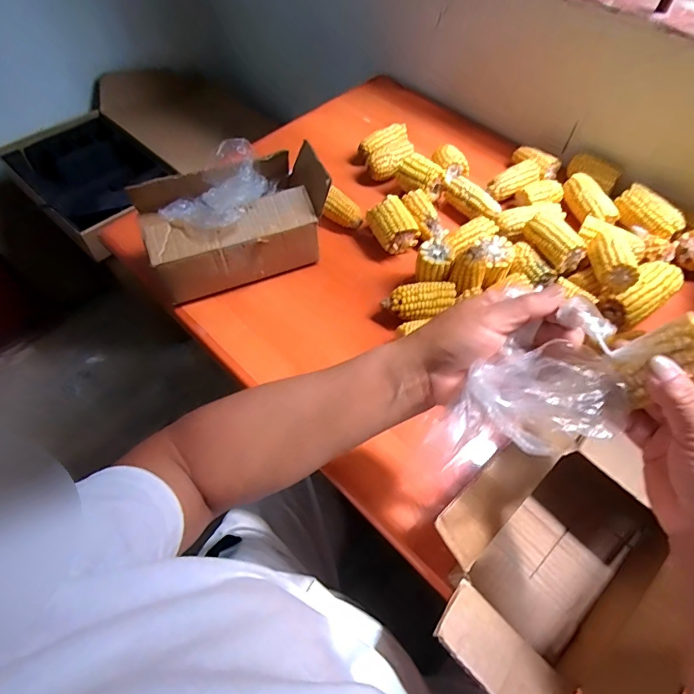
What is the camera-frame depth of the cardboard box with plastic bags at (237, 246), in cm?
57.9
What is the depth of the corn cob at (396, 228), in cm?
62.3
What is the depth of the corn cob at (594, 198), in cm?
64.9
